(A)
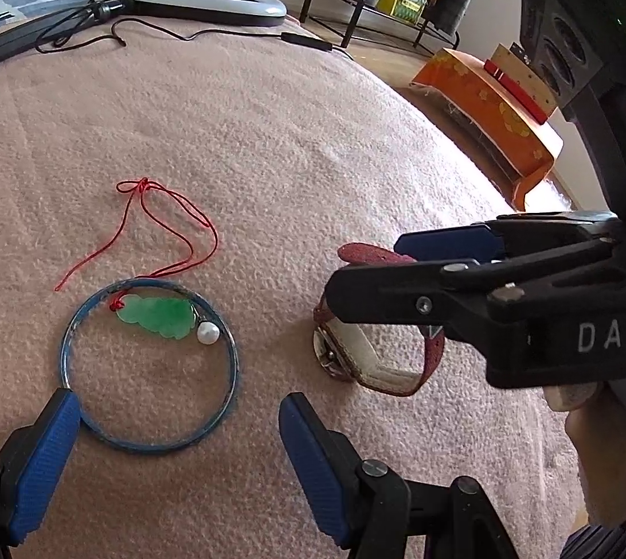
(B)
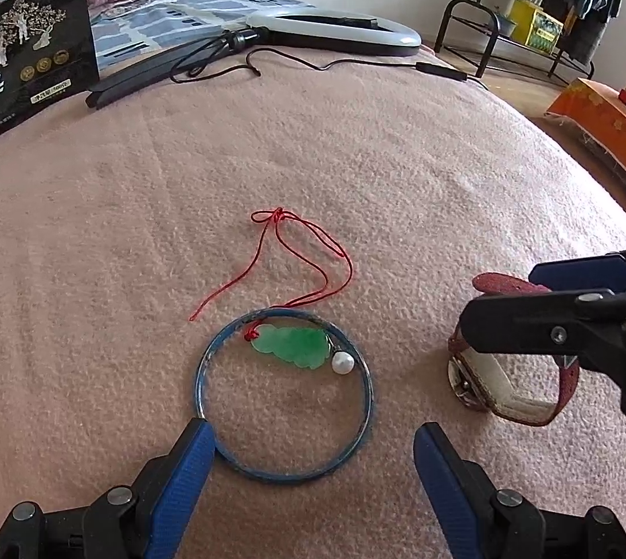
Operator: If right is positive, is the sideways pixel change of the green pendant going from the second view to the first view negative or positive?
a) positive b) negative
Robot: b
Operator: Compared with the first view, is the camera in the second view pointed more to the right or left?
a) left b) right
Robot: a
